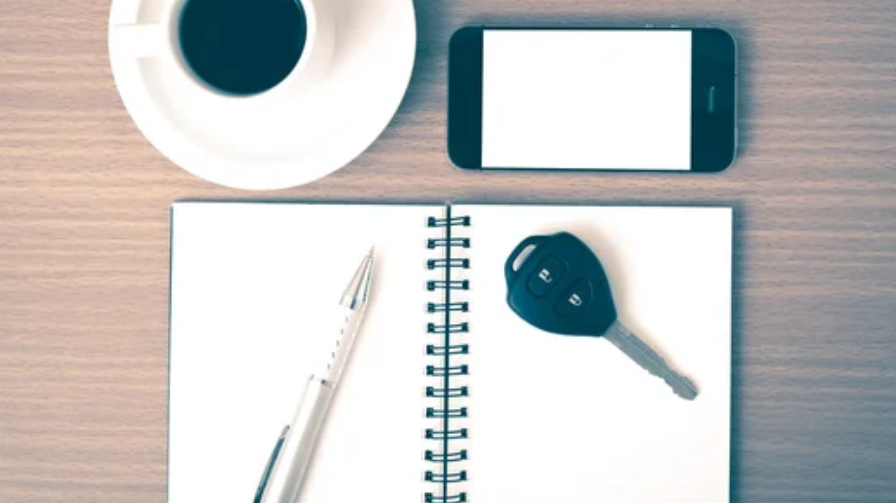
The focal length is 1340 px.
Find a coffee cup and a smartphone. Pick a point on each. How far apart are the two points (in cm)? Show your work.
Coffee cup: pixel (233, 26), depth ≈ 54.0 cm
Smartphone: pixel (593, 99), depth ≈ 58.9 cm
Offset in the image plane ≈ 15.3 cm
Depth offset = 58.9 − 54.0 = 4.9 cm
Distance = √(offset in the image plane² + depth offset²) = √(15.3² + 4.9²) = 16.1 cm
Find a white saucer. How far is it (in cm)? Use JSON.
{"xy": [352, 63], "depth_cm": 56.6}
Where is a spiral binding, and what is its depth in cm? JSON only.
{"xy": [446, 363], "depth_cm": 59.3}
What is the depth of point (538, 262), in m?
0.585
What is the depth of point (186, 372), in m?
0.593
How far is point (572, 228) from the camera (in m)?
0.591
